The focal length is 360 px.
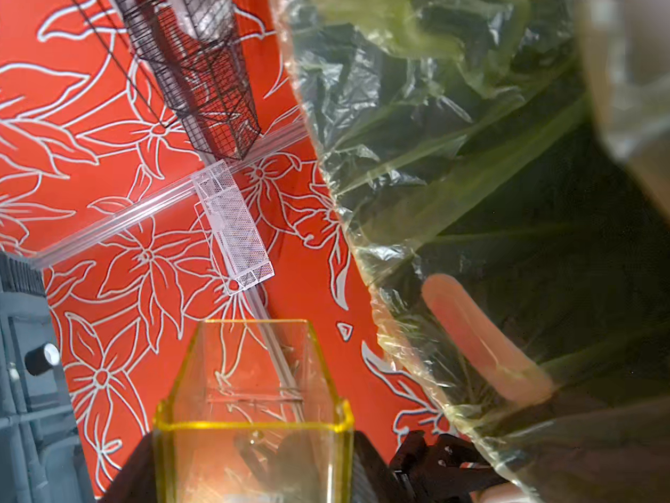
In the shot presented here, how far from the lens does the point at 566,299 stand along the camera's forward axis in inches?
8.37

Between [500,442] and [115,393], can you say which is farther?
[115,393]

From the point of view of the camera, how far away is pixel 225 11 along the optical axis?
1.285ft

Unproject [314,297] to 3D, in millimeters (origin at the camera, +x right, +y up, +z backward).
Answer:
(-58, -104, -883)

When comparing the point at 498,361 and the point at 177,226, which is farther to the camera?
the point at 177,226

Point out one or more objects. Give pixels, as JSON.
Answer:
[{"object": "yellow-green liner", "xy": [475, 129]}, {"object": "clear yellow tray", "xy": [252, 433]}]

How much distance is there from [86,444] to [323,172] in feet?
2.794

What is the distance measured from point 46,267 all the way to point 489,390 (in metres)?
0.970

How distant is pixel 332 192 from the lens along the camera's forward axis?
240 mm

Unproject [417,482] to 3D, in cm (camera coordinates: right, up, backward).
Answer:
(6.5, -18.4, -33.1)

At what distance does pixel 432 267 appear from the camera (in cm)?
24.1

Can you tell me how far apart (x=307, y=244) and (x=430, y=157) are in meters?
0.692

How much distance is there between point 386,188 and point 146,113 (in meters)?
0.526

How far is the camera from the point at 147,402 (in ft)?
2.434

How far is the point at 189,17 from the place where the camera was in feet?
1.174

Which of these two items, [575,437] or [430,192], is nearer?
[575,437]

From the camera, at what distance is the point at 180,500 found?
0.240ft

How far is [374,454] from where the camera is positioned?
88 millimetres
